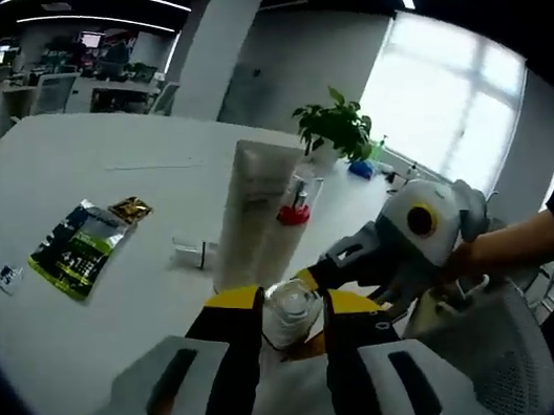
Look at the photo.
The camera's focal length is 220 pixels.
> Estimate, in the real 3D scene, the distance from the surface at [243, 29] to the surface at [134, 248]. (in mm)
3203
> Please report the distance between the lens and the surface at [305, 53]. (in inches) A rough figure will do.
99
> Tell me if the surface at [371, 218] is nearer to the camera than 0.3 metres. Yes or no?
No
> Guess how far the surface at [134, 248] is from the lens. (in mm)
253
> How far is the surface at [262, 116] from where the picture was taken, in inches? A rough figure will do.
123
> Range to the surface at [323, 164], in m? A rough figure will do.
0.99
